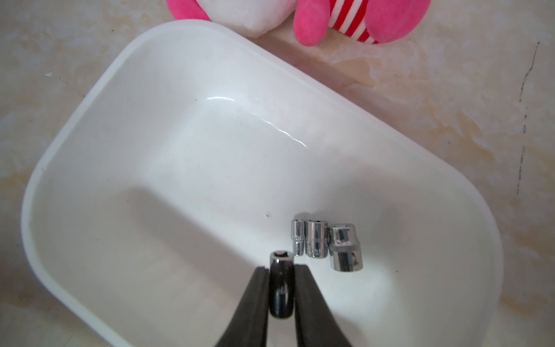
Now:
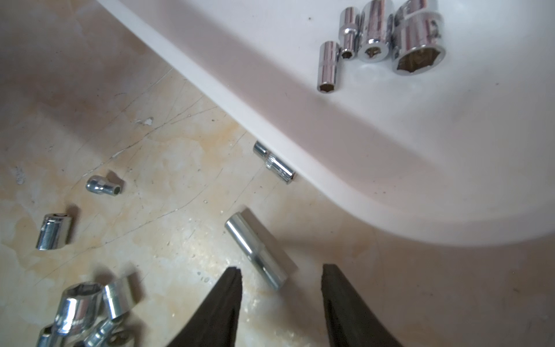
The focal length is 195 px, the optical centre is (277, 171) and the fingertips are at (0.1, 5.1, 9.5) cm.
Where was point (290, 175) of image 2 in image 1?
out of view
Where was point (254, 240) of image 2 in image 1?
out of view
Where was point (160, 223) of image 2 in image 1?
out of view
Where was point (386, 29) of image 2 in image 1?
[323, 249]
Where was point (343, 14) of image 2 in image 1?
[294, 225]
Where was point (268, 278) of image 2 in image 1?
out of view
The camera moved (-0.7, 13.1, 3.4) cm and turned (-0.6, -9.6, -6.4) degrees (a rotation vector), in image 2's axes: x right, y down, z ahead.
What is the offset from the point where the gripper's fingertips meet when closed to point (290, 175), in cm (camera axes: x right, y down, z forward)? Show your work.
Match in image 1: out of view, so can't triangulate
Estimated depth ≈ 10.9 cm
Right of the camera = (x - centre x) · depth / focal length = (290 - 277) · 10.9 / 195 = 0.7 cm
Down from the camera = (y - centre y) · depth / focal length = (175 - 171) · 10.9 / 195 = 0.2 cm
From the fingertips = (right, down, depth) - fingertips = (0.7, 0.2, 10.9) - (0.1, 5.1, 9.5) = (0.6, -4.9, 1.4) cm
Between the fingers? no
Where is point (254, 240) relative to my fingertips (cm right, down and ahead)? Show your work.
Match in image 1: out of view, so can't triangulate
Estimated depth ≈ 11.4 cm
Right of the camera ≈ -1.4 cm
Down from the camera ≈ 3.8 cm
From the fingertips = (right, down, depth) - fingertips = (-1.4, 3.8, 11.4) - (0.1, 5.1, 9.5) = (-1.5, -1.3, 1.9) cm
Between the fingers? no
